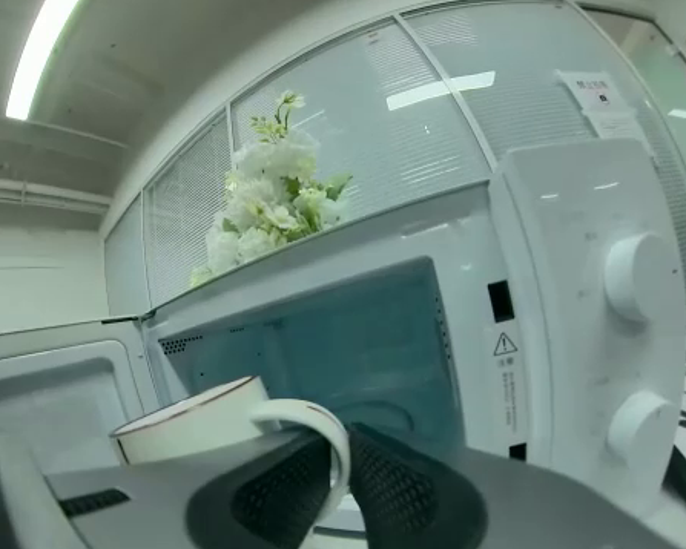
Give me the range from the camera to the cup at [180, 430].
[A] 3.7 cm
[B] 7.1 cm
B
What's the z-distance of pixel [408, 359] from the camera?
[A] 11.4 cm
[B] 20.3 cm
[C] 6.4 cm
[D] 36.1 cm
D
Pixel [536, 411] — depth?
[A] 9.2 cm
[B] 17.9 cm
A
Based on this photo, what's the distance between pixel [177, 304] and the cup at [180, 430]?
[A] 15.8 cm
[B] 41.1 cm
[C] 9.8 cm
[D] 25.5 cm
A
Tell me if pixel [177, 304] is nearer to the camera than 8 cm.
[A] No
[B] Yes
A
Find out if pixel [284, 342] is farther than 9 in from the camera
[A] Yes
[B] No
A
